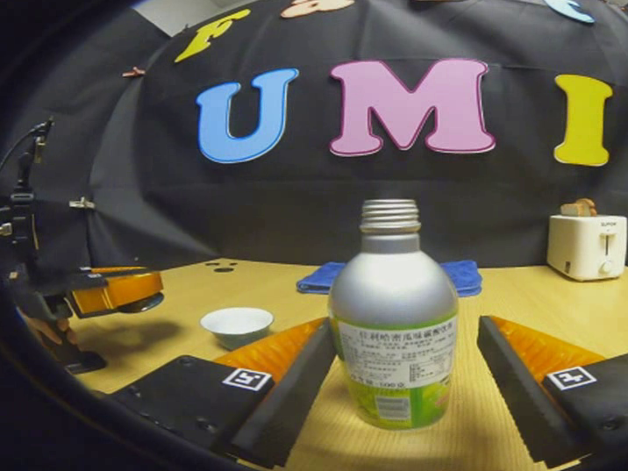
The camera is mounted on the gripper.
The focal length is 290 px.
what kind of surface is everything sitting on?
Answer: A light wood-grain tabletop.
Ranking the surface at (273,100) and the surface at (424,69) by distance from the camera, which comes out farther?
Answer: surface at (273,100)
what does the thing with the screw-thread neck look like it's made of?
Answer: It looks like metal, probably aluminum, with a printed label.
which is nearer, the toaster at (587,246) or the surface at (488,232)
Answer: toaster at (587,246)
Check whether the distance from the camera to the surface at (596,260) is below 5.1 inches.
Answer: no
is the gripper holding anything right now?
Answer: It doesn't seem to be gripping anything; the jaws are open on either side of a bottle.
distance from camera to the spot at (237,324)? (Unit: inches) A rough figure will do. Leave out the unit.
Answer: 12
